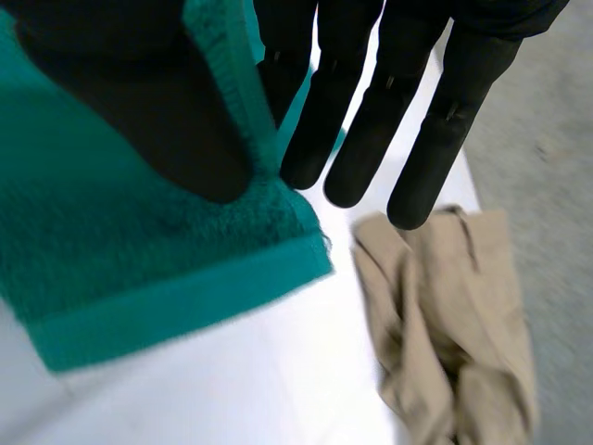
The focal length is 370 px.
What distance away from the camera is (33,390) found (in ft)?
0.446

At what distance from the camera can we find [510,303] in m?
0.341

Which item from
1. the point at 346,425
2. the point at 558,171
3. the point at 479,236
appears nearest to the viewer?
the point at 346,425

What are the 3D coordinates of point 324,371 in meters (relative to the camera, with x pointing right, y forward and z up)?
(0.021, 0.237, -0.099)

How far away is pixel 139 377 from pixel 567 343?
2.298 ft

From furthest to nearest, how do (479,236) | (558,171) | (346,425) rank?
1. (558,171)
2. (479,236)
3. (346,425)

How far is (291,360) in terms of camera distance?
0.219m

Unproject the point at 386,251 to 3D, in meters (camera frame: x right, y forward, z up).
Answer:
(0.075, 0.295, -0.026)

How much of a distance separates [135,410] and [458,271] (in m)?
0.253

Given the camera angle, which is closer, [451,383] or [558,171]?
[451,383]

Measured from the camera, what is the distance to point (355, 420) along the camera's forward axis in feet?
0.818

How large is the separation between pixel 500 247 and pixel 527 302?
35.7cm

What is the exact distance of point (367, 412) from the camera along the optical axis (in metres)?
0.260

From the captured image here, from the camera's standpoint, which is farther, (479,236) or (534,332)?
(534,332)

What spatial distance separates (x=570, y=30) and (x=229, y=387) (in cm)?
63.0

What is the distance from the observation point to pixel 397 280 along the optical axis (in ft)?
0.961

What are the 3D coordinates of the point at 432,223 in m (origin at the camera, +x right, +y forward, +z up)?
(0.113, 0.296, -0.004)

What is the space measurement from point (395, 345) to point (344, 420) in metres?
0.071

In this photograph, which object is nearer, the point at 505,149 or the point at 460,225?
the point at 460,225

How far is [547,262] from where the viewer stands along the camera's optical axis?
1.939 ft

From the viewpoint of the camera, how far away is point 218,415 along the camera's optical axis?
18.3cm

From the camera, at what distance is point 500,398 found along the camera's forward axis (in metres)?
0.285

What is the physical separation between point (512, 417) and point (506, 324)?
7.5 centimetres
